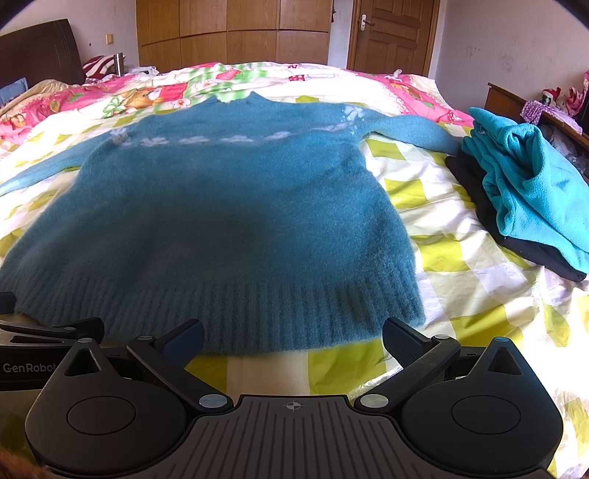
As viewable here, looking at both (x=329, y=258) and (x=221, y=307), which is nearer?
(x=221, y=307)

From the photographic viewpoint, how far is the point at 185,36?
1.599 metres

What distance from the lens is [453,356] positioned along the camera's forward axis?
7.3 centimetres

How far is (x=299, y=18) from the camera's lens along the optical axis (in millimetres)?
1563

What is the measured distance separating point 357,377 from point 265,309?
0.077m

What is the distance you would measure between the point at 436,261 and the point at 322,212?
0.387ft

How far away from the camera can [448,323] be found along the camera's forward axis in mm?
179

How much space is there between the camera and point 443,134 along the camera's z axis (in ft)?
1.323

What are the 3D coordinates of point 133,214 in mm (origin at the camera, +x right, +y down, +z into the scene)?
(-172, -43, 254)

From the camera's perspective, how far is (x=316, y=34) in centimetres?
166.9

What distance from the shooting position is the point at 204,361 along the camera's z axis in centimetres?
16.6

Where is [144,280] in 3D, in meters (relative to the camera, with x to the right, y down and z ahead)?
(-0.119, 0.020, 0.192)

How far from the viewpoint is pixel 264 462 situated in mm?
40

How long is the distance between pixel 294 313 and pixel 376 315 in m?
0.055

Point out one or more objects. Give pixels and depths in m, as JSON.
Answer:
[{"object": "wooden wardrobe", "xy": [231, 33], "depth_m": 1.626}]

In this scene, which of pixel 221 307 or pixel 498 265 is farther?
pixel 498 265

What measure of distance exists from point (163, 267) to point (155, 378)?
158mm
